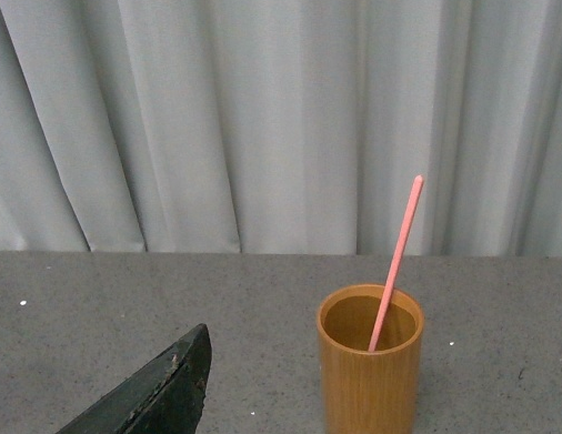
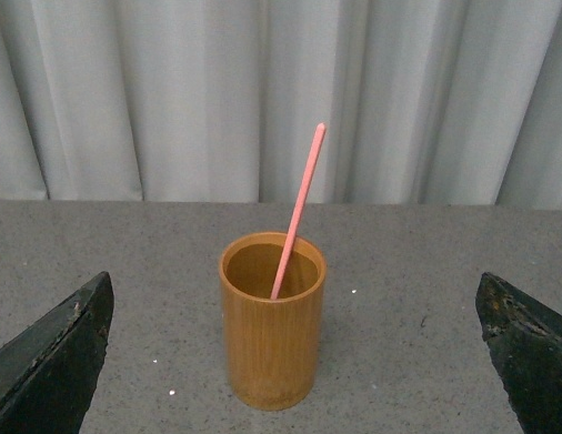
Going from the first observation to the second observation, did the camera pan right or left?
right

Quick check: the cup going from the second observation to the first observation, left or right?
right

